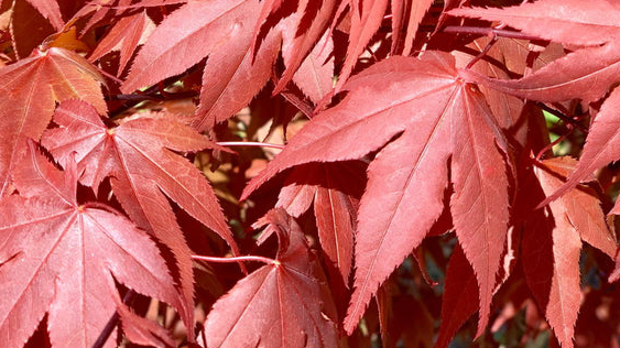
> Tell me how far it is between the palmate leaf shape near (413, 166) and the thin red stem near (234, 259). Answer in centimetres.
5.8
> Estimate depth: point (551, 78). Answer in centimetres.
33.9
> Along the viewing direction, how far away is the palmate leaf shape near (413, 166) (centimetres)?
34.2
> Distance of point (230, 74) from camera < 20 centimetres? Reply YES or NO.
NO.
